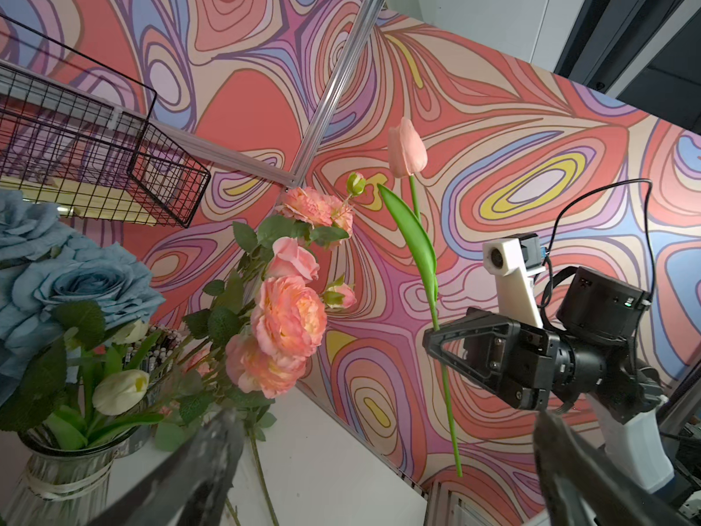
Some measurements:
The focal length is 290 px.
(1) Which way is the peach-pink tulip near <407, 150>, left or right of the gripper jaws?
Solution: That's right.
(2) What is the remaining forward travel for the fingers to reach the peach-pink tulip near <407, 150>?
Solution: It's 0.200 m.
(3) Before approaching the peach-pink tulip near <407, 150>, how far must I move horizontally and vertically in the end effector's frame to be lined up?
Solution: The gripper should go 0.022 m to the right and 0.052 m up.
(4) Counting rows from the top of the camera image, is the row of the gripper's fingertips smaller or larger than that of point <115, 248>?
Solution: The row number is larger for the gripper's fingertips.
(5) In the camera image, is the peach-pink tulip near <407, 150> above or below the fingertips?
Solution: In the camera image, the peach-pink tulip near <407, 150> is above the fingertips.
